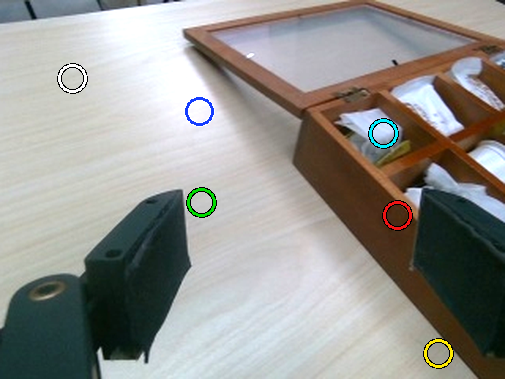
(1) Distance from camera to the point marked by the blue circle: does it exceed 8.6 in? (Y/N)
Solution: Y
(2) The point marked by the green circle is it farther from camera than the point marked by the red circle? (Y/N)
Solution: Y
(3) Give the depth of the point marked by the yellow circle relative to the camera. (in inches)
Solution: 7.1 in
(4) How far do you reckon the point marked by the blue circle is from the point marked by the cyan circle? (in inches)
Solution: 5.9 in
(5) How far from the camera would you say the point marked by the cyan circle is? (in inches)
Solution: 8.6 in
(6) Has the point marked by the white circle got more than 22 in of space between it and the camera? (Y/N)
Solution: N
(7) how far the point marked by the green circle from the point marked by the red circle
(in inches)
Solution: 4.8 in
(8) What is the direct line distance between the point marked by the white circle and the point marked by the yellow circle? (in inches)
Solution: 13.3 in
